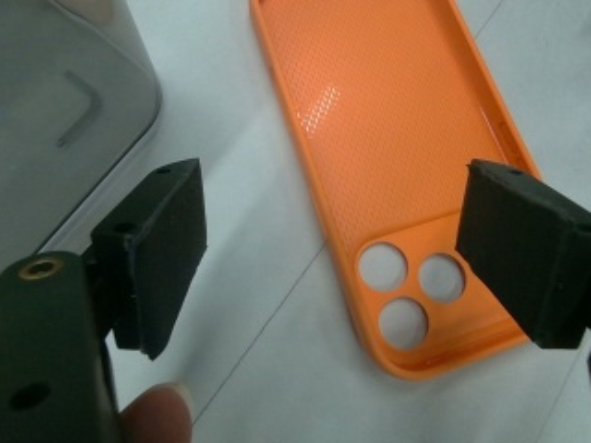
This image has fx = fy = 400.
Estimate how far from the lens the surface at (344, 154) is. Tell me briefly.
The camera sees the surface at (344, 154) at a depth of 0.141 metres.
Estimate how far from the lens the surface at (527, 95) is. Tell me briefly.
The camera sees the surface at (527, 95) at a depth of 0.156 metres.
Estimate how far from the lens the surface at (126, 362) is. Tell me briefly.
The camera sees the surface at (126, 362) at a depth of 0.124 metres.
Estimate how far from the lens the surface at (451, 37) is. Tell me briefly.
The camera sees the surface at (451, 37) at a depth of 0.155 metres.
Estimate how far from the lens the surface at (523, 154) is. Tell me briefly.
The camera sees the surface at (523, 154) at a depth of 0.139 metres.
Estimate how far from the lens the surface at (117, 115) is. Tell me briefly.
The camera sees the surface at (117, 115) at a depth of 0.139 metres.
